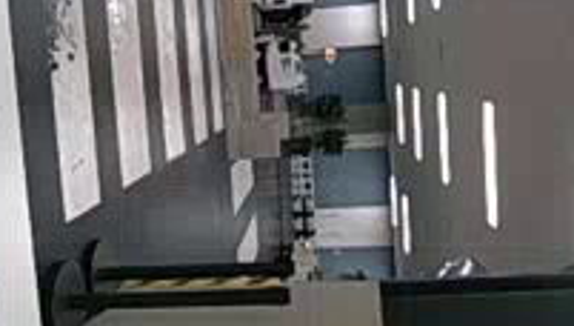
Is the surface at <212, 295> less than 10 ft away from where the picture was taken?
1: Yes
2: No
1: Yes
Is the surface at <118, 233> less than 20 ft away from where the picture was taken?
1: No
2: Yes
2: Yes
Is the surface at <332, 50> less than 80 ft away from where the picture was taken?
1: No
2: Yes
2: Yes
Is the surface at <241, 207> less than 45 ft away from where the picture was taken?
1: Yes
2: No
1: Yes
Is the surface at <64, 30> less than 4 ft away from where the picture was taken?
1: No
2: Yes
1: No
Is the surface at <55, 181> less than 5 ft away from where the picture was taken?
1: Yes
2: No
2: No
